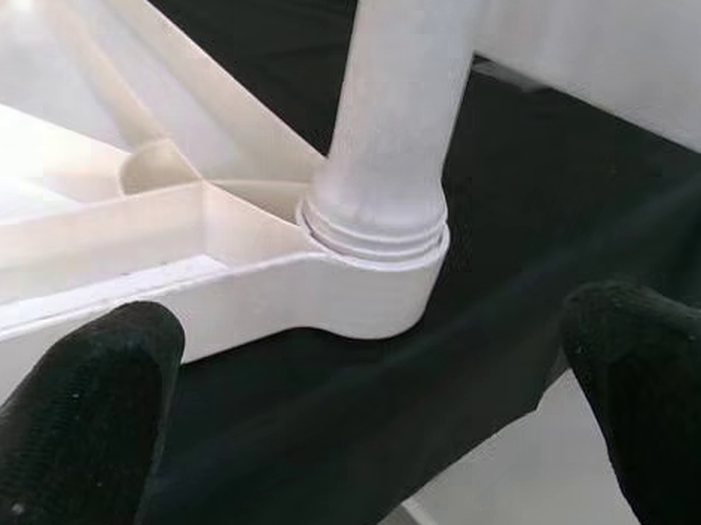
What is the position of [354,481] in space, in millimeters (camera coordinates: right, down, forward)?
(2, 84, 233)

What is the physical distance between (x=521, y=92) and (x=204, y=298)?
365mm

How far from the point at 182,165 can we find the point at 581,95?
0.353 metres

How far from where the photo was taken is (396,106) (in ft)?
0.608

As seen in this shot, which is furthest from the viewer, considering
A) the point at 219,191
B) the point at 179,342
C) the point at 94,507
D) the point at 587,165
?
the point at 587,165

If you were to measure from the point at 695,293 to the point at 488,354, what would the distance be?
24.9 cm

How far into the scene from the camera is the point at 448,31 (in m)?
0.174

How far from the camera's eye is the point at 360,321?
0.722 feet

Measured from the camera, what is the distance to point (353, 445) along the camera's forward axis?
8.78 inches

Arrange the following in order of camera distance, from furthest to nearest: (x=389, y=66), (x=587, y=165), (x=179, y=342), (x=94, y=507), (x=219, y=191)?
(x=587, y=165) → (x=219, y=191) → (x=389, y=66) → (x=179, y=342) → (x=94, y=507)

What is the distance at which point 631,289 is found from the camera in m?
0.093

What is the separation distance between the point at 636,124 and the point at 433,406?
31.2cm

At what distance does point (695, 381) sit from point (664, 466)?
0.012 metres

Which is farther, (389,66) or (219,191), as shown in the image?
(219,191)

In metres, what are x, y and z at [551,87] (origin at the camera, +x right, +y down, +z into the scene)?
(0.160, -0.141, 0.483)

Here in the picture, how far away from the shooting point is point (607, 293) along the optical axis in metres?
0.093

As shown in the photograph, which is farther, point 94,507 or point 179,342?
point 179,342

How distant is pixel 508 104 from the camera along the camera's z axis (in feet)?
1.453

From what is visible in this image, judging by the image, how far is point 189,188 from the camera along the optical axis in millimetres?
221

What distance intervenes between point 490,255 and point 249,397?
14.2 centimetres

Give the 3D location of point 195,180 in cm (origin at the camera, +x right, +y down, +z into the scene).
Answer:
(-6.0, -3.2, 23.2)

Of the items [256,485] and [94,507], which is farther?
[256,485]

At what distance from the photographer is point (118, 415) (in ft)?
0.237
